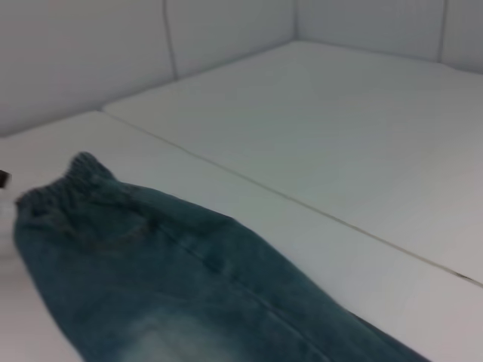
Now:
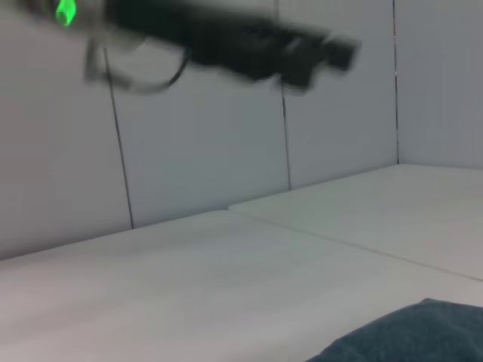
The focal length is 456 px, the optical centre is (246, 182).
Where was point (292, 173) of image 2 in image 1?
[176, 60]
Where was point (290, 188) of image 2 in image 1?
[176, 77]
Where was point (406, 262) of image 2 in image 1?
[270, 193]
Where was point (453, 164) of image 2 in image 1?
[348, 43]
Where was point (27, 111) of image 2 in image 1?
out of view
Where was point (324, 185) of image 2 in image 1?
[213, 73]
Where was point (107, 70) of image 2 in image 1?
out of view
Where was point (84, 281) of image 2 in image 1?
out of view
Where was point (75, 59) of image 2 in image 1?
out of view
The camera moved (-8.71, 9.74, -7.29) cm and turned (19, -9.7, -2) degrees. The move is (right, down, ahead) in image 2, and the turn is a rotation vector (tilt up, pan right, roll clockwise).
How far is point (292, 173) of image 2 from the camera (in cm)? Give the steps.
Match in image 1: (176, 60)
Lens distortion: small
With the camera's turn undone = (176, 60) rotated by (-19, 9.7, 2) degrees = (257, 214)
Disparity in y = 214 − 173 = 41 px
Pixels from centre = 214 − 182 = 32 px
Depth = (focal length × move down − pixels from centre × move ahead) / disparity = (456 × 9.74 − 32 × (-7.29)) / 41 = (4441.44 − (-233.28)) / 41 = 4674.72 / 41 = 114.0 cm
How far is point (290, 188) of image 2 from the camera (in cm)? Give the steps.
Match in image 1: (176, 77)
Lens distortion: small
With the camera's turn undone = (176, 77) rotated by (-19, 9.7, 2) degrees = (256, 230)
Disparity in y = 230 − 188 = 42 px
Pixels from centre = 230 − 182 = 48 px
Depth = (focal length × move down − pixels from centre × move ahead) / disparity = (456 × 9.74 − 48 × (-7.29)) / 42 = (4441.44 − (-349.92)) / 42 = 4791.36 / 42 = 114.1 cm
